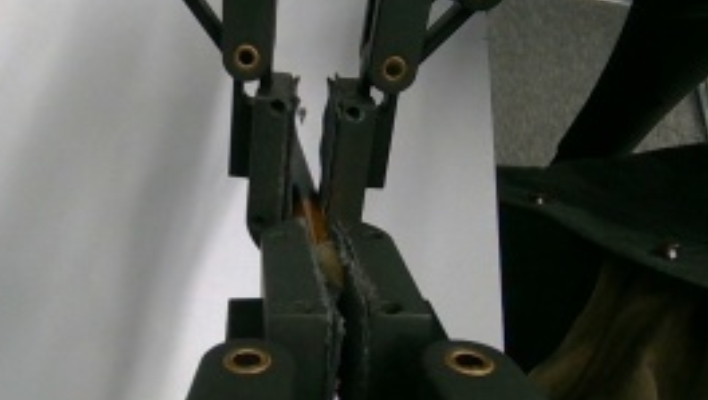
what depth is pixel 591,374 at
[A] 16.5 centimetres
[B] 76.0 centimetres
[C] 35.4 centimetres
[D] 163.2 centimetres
C
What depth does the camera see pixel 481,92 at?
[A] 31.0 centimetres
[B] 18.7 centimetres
A
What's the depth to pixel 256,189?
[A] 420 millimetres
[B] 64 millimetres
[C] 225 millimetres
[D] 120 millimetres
D
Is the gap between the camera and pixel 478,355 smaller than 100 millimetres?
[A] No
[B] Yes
B
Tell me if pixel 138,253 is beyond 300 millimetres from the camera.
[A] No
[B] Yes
A
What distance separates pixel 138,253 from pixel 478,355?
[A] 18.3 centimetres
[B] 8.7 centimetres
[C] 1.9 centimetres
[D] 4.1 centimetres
A
